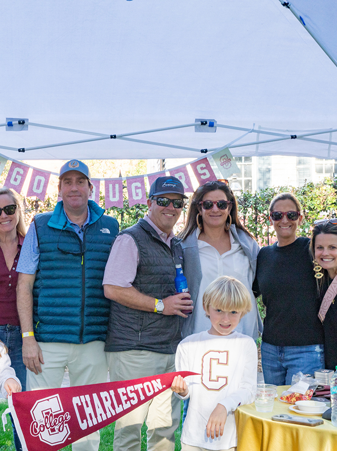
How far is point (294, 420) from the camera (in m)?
2.559
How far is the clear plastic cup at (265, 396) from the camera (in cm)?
276.2
